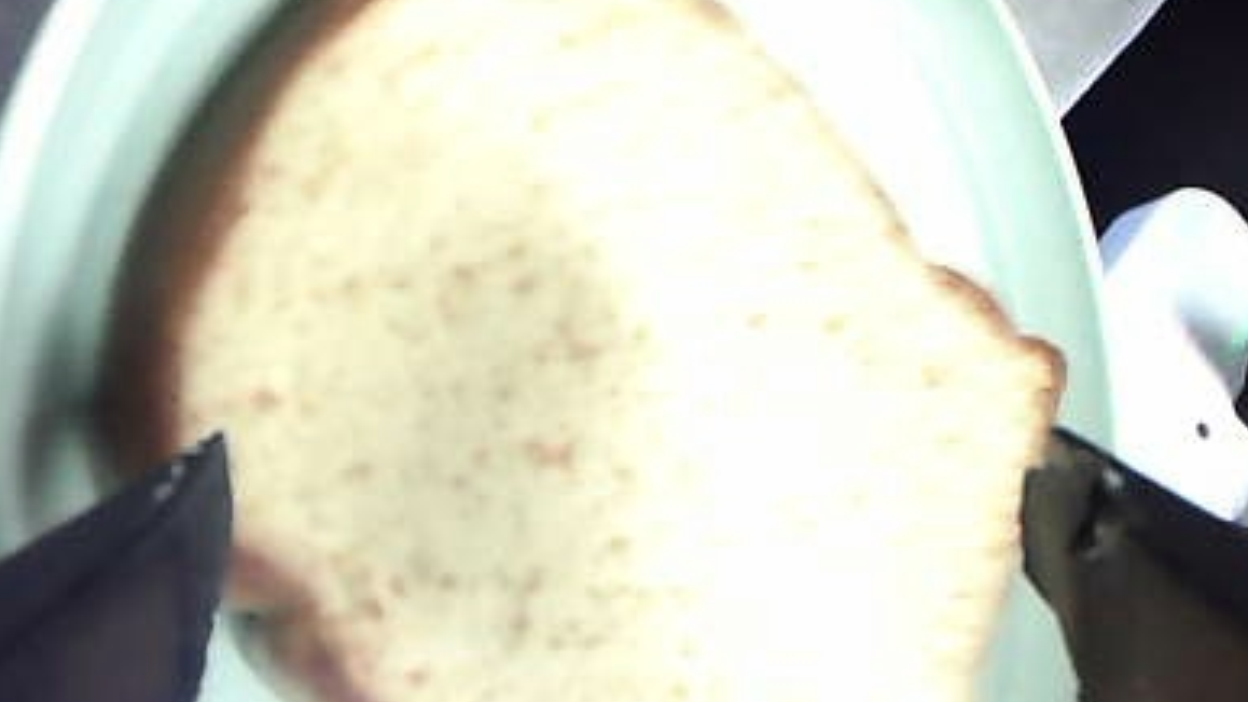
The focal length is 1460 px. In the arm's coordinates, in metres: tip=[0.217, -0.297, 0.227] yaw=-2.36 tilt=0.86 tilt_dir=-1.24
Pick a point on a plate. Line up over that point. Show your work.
Plate: pixel (63, 153)
Going straight down, the gripper lands at: (505, 536)
Error right in the picture ~ -0.050 m
Error up in the picture ~ 0.032 m
Picture right, in the arm's axes = (cos(yaw), sin(yaw)) = (cos(-2.36), sin(-2.36)) = (-0.710, -0.704)
Picture up, in the arm's axes = (-sin(yaw), cos(yaw)) = (0.704, -0.710)
Move = error right * picture right + error up * picture up = -0.050 * (-0.710, -0.704) + 0.032 * (0.704, -0.710) = (0.058, 0.012) m
New position = tip + move = (0.217, -0.297) + (0.058, 0.012) = (0.275, -0.285) m
Length of the move = sqrt(0.058**2 + 0.012**2) = 0.059 m
Lined up before moving (within 0.02 m)? 0.059 >= 0.02, so no
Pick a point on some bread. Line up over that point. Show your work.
Bread: pixel (580, 444)
Going straight down, the gripper lands at: (505, 536)
Error right in the picture ~ 0.008 m
Error up in the picture ~ 0.010 m
Picture right, in the arm's axes = (cos(yaw), sin(yaw)) = (cos(-2.36), sin(-2.36)) = (-0.710, -0.704)
Picture up, in the arm's axes = (-sin(yaw), cos(yaw)) = (0.704, -0.710)
Move = error right * picture right + error up * picture up = 0.008 * (-0.710, -0.704) + 0.010 * (0.704, -0.710) = (0.001, -0.013) m
New position = tip + move = (0.217, -0.297) + (0.001, -0.013) = (0.218, -0.310) m
Length of the move = sqrt(0.001**2 + (-0.013)**2) = 0.013 m
Lined up before moving (within 0.02 m)? 0.013 < 0.02, so yes
